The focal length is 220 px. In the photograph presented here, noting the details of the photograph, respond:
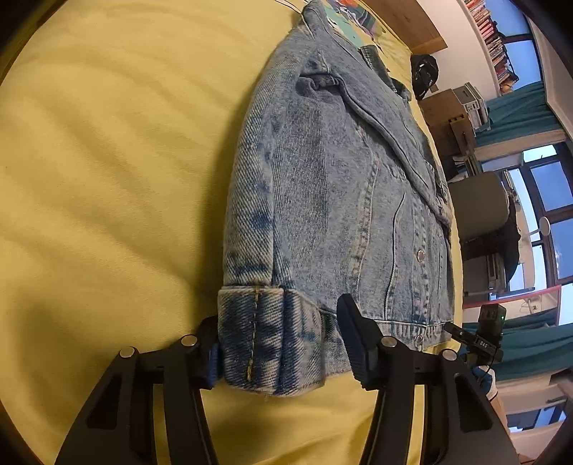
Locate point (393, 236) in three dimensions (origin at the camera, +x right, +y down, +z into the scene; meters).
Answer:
(0.108, -0.004, 0.206)

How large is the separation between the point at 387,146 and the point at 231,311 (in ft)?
0.83

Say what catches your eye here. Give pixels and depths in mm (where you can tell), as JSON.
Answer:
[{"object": "light blue denim jacket", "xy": [332, 200], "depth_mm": 154}, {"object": "yellow bedsheet", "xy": [107, 161], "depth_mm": 75}, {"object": "grey chair", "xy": [483, 207]}]

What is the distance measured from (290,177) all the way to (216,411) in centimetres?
14.9

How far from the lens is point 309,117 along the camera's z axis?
0.489 ft

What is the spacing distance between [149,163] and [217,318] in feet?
0.28

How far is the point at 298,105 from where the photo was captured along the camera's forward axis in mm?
145

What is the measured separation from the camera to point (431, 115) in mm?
1404

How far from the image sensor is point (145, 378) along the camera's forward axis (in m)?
0.06

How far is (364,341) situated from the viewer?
0.08 meters

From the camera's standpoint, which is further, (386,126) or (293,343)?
(386,126)

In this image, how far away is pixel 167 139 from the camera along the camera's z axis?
0.325 feet

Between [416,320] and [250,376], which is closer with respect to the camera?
[250,376]

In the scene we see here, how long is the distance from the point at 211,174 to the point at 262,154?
32mm

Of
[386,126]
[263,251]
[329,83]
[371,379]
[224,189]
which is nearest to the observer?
[371,379]

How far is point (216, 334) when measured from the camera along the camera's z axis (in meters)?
0.08

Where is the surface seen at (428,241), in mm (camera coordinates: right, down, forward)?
(216, 3, 288)

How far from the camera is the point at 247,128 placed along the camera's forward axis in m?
0.10
